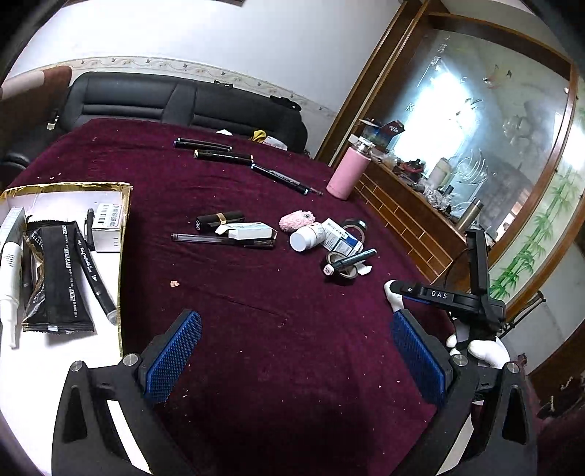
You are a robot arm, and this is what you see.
- ok so the surface at (190, 333) and the lipstick near (219, 220), which one is further away from the camera in this shot
Reply in plain English.
- The lipstick near (219, 220) is the more distant one.
- Could you work out the distance between the gold-edged white box near (124, 220) and the lipstick near (219, 220)? I need it in metres. Reply in plain English.
- 0.125 metres or so.
- Depth of the surface at (342, 72) minus depth of the black sofa near (146, 99)? I need it in metres. Reply in plain English.
- Approximately 0.491 metres.
- What's the distance to the gold-edged white box near (124, 220) from the camera position? I need it in metres. Reply in plain English.
- Close to 0.178 metres.
- I need the depth offset of the pink flask near (346, 172) relative to the small carton near (249, 231), please. I need it in metres. Reply in plain English.
- 0.267 metres.
- checking depth order, the surface at (300, 279) or the surface at (237, 100) nearer the camera? Reply in plain English.
- The surface at (300, 279) is closer to the camera.
- What's the depth of the surface at (239, 196) in this frame? I need it in metres. Reply in plain English.
- The camera is 0.376 metres from the surface at (239, 196).
- How much distance lies between the pink flask near (346, 172) and the small carton near (249, 231), point to point? I need it in metres. Reply in plain English.
- Around 0.372 metres.
